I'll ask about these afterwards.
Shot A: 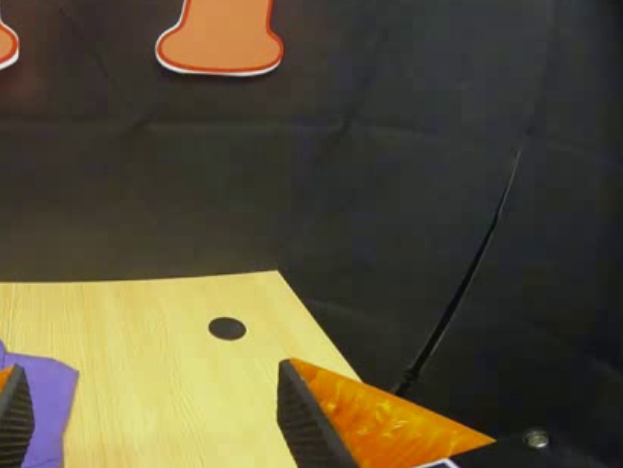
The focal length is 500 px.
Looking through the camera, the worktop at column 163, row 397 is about 0.534 metres away.
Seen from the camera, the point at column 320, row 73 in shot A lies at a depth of 0.615 metres.
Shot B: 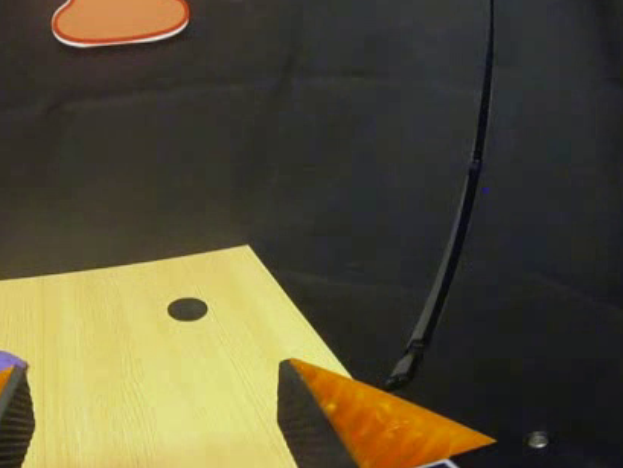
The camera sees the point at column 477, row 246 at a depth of 0.879 metres.
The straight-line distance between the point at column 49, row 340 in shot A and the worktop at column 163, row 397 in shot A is 0.179 metres.
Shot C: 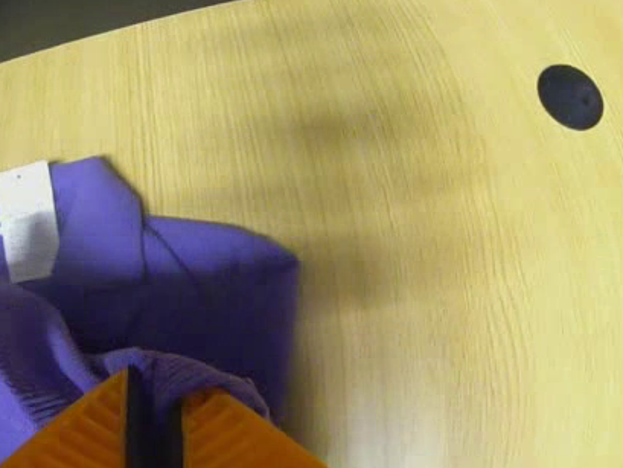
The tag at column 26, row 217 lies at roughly 0.286 metres from the camera.
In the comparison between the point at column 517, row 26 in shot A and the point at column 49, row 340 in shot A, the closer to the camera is the point at column 49, row 340 in shot A.
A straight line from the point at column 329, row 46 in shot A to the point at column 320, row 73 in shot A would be 0.044 metres long.
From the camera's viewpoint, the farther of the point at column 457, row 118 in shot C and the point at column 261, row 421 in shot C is the point at column 457, row 118 in shot C.
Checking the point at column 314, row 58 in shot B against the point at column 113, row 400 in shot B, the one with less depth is the point at column 113, row 400 in shot B.
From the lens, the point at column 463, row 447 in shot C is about 0.257 metres away.
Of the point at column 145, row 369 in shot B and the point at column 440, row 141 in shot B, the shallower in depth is the point at column 145, row 369 in shot B.
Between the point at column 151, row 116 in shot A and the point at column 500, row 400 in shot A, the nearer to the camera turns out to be the point at column 151, row 116 in shot A.
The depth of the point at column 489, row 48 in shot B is 0.706 metres.
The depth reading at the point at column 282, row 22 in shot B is 0.573 metres.
